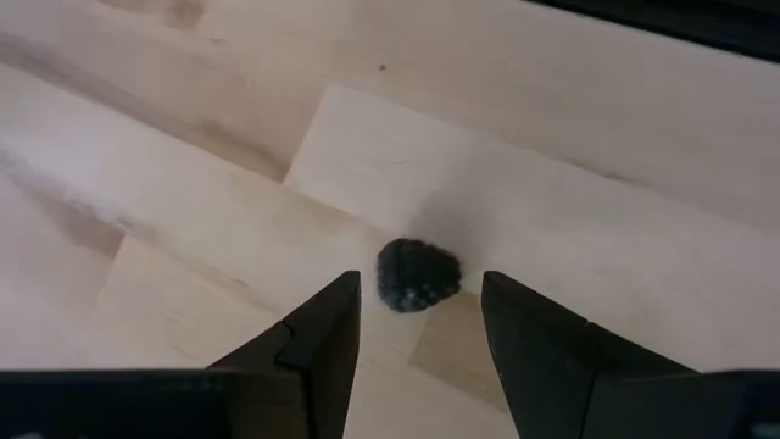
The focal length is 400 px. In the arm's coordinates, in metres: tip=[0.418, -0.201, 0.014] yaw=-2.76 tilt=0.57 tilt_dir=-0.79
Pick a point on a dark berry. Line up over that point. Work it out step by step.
Dark berry: at (417, 274)
Where the gripper would land: (432, 291)
Offset right in the image ~ -0.004 m
Offset up in the image ~ 0.005 m
Image right, in the arm's axes = (cos(yaw), sin(yaw)) = (cos(-2.76), sin(-2.76)) = (-0.928, -0.372)
Image up, in the arm's axes = (-sin(yaw), cos(yaw)) = (0.372, -0.928)
Move = offset right * image right + offset up * image up = -0.004 * (-0.928, -0.372) + 0.005 * (0.372, -0.928) = (0.006, -0.003) m
Goal = tip + move = (0.418, -0.201) + (0.006, -0.003) = (0.424, -0.204) m
Length of the move = sqrt(0.006**2 + (-0.003)**2) = 0.007 m
Lined up before moving (within 0.02 m)? 0.007 < 0.02, so yes
